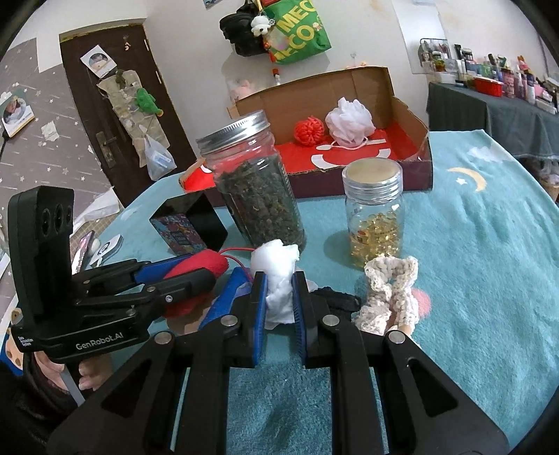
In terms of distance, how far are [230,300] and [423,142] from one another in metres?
0.230

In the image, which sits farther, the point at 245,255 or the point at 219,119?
the point at 219,119

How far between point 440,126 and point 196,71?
1648 millimetres

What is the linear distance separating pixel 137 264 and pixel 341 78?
1.520ft

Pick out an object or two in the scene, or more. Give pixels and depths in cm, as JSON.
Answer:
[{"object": "cardboard box", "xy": [409, 116], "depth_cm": 22.9}, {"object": "white wad", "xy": [280, 280], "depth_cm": 12.2}]

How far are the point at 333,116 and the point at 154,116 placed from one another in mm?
1506

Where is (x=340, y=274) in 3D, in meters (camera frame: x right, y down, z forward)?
(0.051, 0.041, 0.166)

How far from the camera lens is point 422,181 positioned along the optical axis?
19.8 centimetres

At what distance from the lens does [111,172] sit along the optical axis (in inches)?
41.27

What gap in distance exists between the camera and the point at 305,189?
0.260 meters

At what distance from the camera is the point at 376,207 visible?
12.3 cm

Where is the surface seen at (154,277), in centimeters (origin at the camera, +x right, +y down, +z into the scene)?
(-10.6, 4.6, 16.0)

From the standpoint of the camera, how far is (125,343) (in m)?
0.080

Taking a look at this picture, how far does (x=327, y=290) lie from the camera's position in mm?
124

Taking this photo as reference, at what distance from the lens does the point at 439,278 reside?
125 millimetres

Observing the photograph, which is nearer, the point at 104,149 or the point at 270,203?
the point at 270,203

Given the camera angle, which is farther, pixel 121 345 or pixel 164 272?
pixel 164 272

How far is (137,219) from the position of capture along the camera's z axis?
1.465ft
